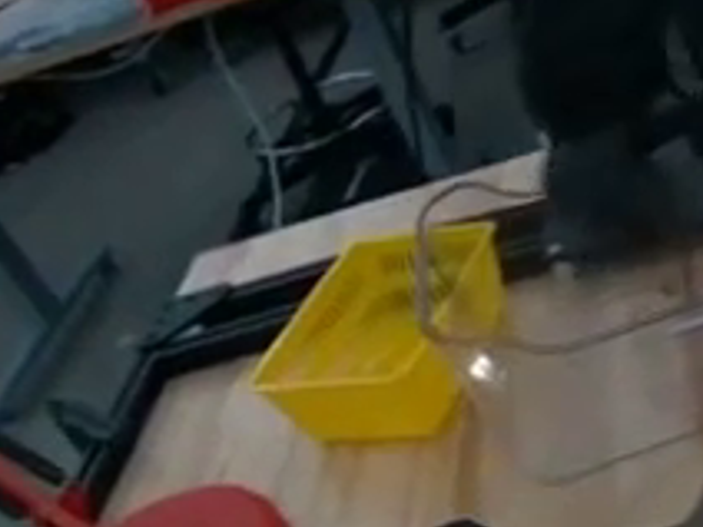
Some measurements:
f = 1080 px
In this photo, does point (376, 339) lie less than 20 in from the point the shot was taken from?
No.
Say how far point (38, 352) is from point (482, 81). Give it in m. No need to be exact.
1.51 m.
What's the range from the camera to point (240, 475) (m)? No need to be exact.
0.69 m.
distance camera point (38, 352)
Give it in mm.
3380 mm.
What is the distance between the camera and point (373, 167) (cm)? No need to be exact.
311 cm.
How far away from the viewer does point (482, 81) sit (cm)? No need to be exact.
334 cm.
